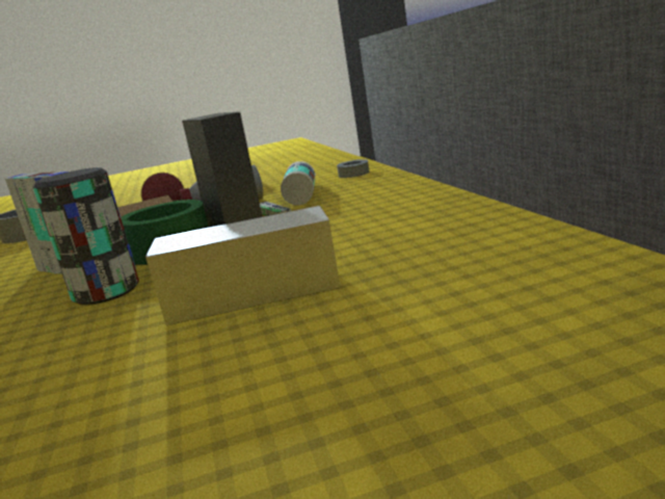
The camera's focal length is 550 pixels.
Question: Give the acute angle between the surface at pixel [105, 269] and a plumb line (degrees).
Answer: Around 0 deg

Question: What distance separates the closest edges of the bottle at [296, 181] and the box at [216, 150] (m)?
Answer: Around 0.078 meters

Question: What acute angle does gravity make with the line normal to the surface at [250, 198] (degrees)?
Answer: Around 90 deg

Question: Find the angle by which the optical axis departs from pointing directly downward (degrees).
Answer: Around 72 deg

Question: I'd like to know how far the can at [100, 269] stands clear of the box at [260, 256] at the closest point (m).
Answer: Around 0.068 meters

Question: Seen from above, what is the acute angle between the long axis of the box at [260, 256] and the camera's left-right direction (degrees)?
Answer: Around 10 deg

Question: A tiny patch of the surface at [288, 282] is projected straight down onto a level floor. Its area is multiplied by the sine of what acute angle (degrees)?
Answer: Around 0 deg

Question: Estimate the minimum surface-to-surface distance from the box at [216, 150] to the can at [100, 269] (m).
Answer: Around 0.118 meters

